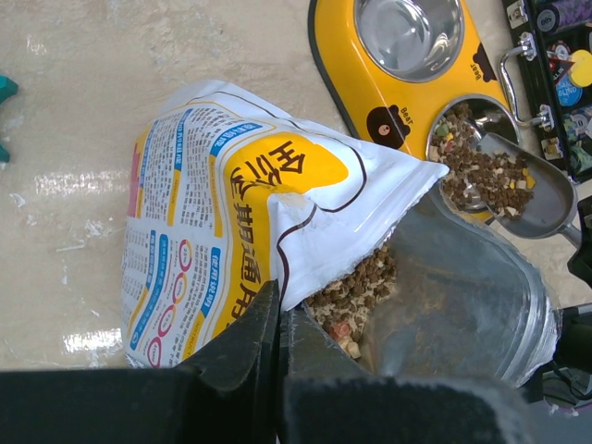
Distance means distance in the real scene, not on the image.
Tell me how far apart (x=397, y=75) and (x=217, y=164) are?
12.69 inches

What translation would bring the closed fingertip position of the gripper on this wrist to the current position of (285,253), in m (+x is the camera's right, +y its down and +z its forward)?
(0.001, -0.014, -0.008)

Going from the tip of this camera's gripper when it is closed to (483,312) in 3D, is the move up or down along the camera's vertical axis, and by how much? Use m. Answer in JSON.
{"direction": "down", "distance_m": 0.031}

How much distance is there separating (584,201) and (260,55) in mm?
345

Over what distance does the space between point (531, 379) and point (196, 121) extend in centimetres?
58.2

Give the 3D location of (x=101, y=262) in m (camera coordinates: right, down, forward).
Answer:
(-0.198, 0.041, 0.406)

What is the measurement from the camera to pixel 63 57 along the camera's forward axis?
390mm

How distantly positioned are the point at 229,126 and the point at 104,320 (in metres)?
0.301

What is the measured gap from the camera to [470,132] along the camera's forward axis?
18.71 inches

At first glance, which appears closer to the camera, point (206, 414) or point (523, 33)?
point (206, 414)

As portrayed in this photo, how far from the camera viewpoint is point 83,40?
39.5 cm

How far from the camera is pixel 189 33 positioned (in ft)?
1.381

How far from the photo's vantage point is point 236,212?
0.572 ft

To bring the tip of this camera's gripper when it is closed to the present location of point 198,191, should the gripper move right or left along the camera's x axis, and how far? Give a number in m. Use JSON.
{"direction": "left", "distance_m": 0.045}

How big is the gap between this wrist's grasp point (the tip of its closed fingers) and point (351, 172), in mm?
66

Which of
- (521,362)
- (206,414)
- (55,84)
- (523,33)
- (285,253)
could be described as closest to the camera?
(206,414)

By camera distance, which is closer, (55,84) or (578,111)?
(55,84)

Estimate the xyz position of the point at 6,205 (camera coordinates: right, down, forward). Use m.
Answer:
(-0.276, -0.016, 0.382)

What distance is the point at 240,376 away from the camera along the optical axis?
0.221 feet

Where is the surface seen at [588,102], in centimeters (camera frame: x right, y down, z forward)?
(41.3, -16.9, 54.6)

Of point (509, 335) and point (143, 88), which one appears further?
point (143, 88)

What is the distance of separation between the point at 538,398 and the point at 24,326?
0.654 metres

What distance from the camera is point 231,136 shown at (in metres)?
0.194

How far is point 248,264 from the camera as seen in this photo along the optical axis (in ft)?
0.548

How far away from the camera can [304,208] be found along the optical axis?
0.157 metres

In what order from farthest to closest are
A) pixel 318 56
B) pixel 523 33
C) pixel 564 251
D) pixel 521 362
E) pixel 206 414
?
pixel 564 251 → pixel 523 33 → pixel 318 56 → pixel 521 362 → pixel 206 414

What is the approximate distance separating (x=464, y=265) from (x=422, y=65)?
0.307 m
